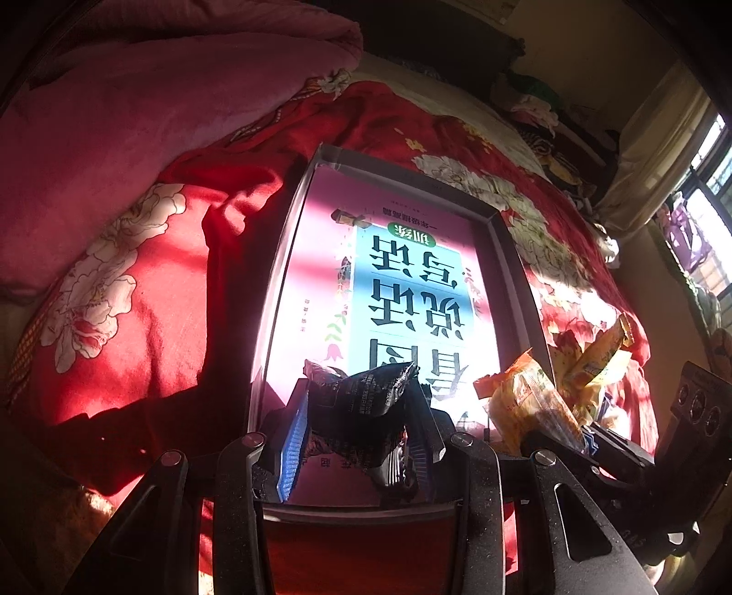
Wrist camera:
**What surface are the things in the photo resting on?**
They are on a bed with a red flower-patterned cover.

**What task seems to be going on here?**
The gripper seems to be moving a black packet into or out of a shallow box.

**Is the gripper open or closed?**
Partly closed, gripping something

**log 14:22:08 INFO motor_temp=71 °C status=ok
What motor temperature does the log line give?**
71 °C

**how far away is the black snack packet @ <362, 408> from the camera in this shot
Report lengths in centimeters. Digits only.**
11.0

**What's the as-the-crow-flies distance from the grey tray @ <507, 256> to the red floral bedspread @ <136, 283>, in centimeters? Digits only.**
35.3

